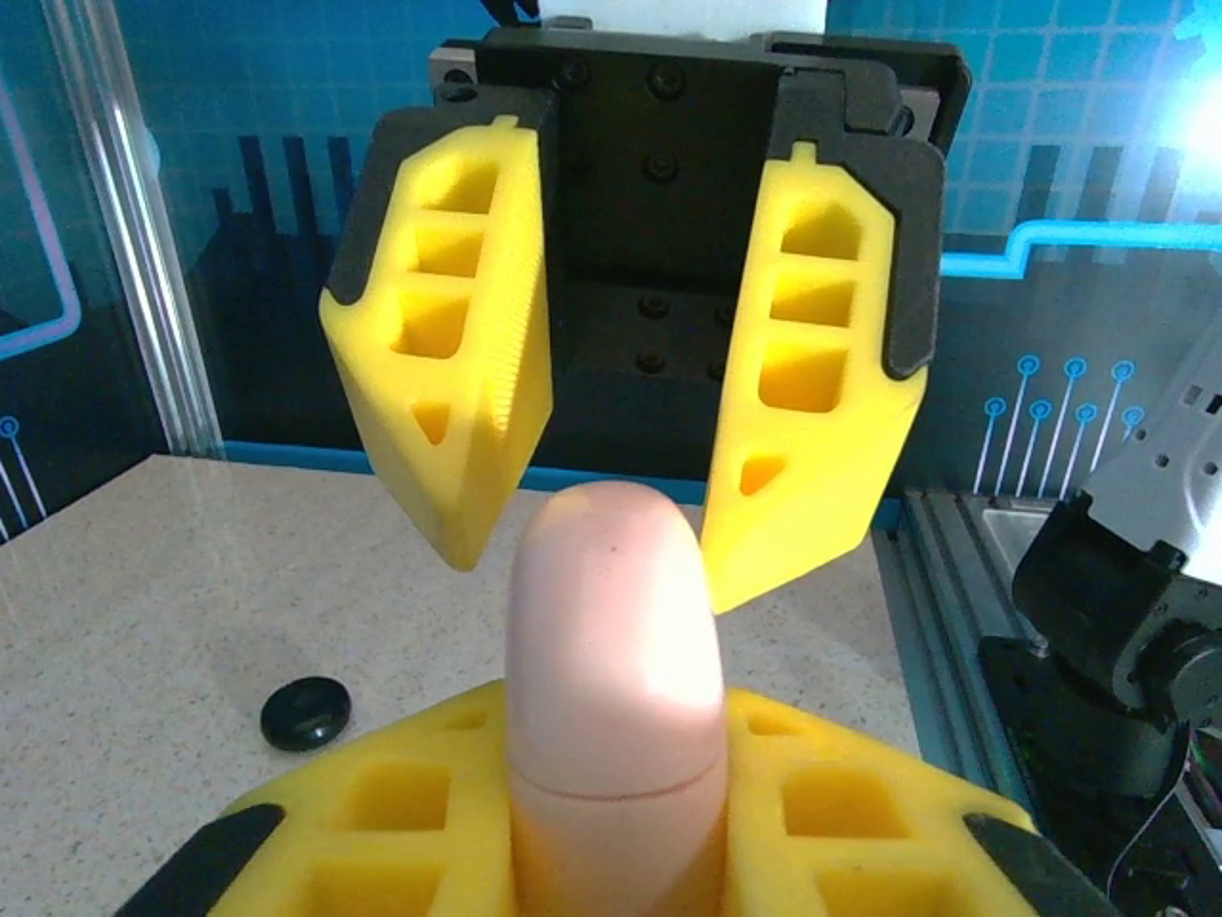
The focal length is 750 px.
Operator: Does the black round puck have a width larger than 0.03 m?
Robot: yep
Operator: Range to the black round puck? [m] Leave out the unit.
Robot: 0.414
